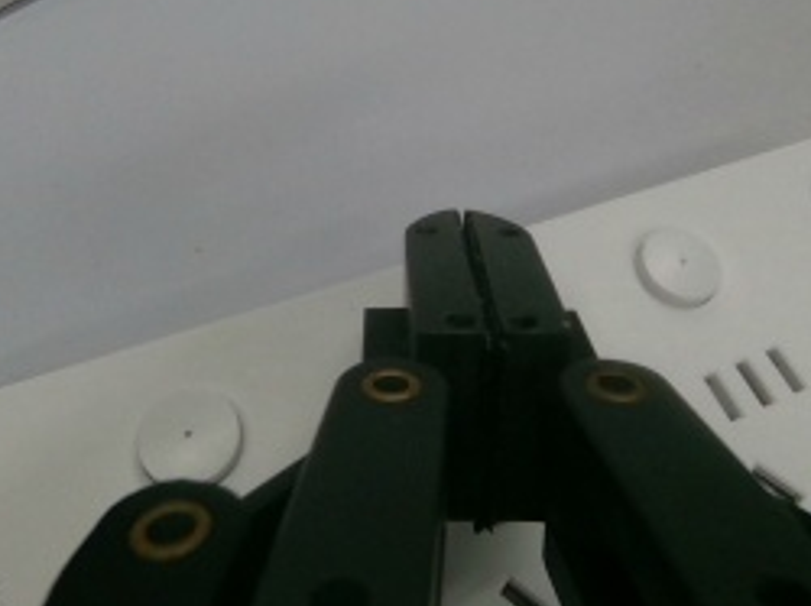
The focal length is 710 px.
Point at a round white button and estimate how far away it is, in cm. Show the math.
Position in the image: (679, 260)
Edge pixels: (637, 268), (718, 268)
Apparent size = 718 - 637 = 81 px
Actual size ≈ 1.4 cm
Depth = focal length * actual size / apparent size = 710 * 1.4 / 81 = 12.3 cm
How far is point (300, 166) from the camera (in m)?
0.164
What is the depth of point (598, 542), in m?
0.063
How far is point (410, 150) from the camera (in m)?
0.169
